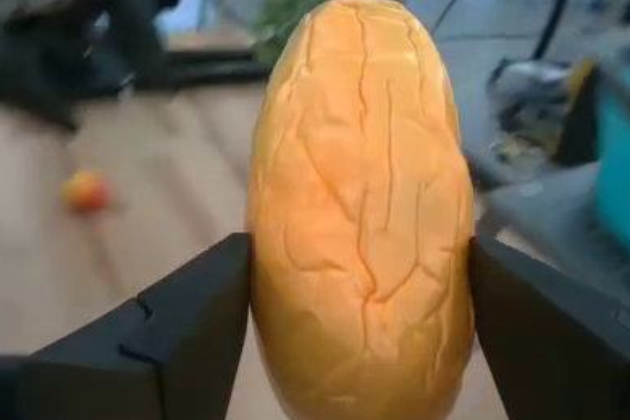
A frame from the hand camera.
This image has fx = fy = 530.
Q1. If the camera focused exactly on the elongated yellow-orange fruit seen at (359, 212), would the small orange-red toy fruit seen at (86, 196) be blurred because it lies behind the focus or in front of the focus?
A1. Behind the focus

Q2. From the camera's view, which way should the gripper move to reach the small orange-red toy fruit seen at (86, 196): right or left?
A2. Left

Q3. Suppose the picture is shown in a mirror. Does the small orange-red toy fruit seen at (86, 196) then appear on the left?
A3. No

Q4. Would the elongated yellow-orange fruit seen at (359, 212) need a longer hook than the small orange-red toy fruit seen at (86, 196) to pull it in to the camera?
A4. No

